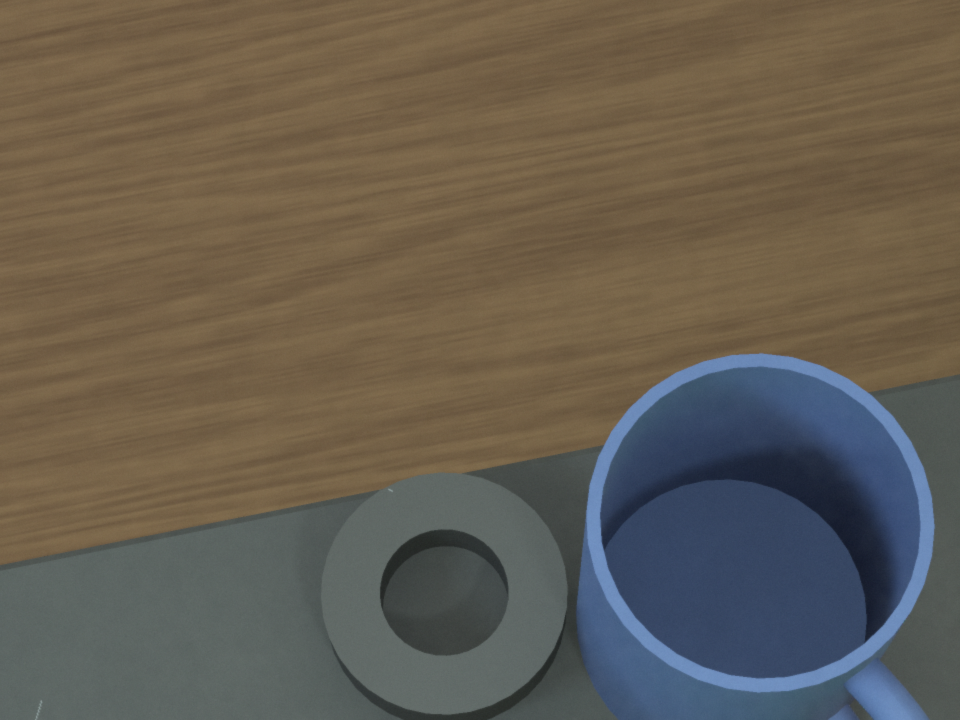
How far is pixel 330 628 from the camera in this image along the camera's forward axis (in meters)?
0.732

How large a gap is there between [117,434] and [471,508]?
0.856m

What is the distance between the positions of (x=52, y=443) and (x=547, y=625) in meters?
0.877

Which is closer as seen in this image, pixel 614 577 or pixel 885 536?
pixel 885 536

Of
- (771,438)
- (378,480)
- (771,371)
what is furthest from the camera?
(378,480)

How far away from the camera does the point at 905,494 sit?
664 mm

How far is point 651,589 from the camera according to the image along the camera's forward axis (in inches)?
29.51

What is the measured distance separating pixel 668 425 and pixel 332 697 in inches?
4.80

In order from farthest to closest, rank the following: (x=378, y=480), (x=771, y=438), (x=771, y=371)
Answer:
(x=378, y=480) → (x=771, y=438) → (x=771, y=371)

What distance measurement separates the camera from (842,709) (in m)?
0.714

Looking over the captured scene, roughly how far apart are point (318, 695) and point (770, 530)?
0.122 metres

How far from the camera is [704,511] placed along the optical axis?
755 millimetres

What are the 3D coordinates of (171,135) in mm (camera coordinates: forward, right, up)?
(1623, -169, 123)

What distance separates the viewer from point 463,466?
1568mm

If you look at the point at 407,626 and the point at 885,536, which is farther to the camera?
the point at 407,626

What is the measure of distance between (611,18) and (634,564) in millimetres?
921

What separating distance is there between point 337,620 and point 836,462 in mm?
129

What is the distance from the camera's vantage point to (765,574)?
0.750m

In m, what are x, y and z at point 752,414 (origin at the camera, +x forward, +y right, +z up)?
(0.697, 0.064, -0.013)

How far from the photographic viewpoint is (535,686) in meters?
0.746

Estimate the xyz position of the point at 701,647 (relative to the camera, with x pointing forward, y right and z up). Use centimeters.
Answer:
(74.5, 5.6, -7.2)

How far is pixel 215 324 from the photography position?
1.592 metres
